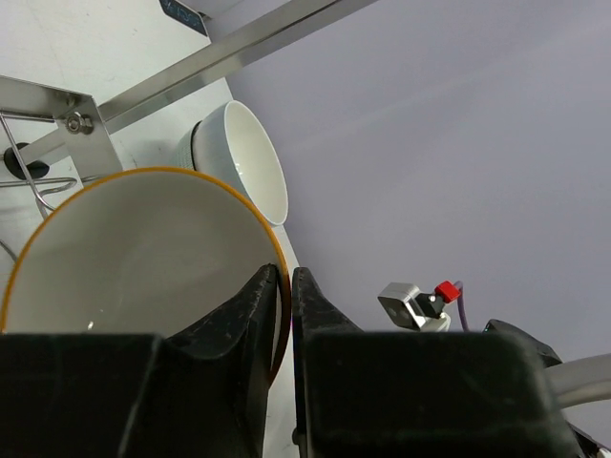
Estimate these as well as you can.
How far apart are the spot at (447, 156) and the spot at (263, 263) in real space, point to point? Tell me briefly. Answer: My estimate is 480mm.
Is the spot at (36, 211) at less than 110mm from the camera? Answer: Nope
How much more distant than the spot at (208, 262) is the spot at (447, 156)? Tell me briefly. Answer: The spot at (447, 156) is farther by 384mm.
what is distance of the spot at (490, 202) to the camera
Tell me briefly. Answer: The camera is 557mm from the spot at (490, 202).
